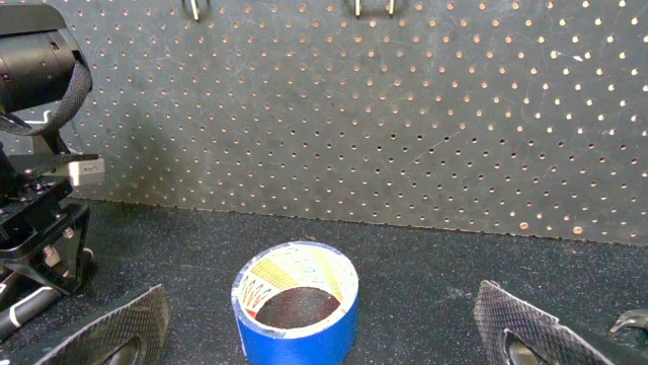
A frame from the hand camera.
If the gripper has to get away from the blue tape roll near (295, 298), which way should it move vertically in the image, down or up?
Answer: up
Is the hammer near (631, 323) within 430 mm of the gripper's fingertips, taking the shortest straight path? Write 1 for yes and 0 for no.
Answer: 1
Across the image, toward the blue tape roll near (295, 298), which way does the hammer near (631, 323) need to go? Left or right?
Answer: left
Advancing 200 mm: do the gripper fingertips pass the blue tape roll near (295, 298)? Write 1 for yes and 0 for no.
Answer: 1
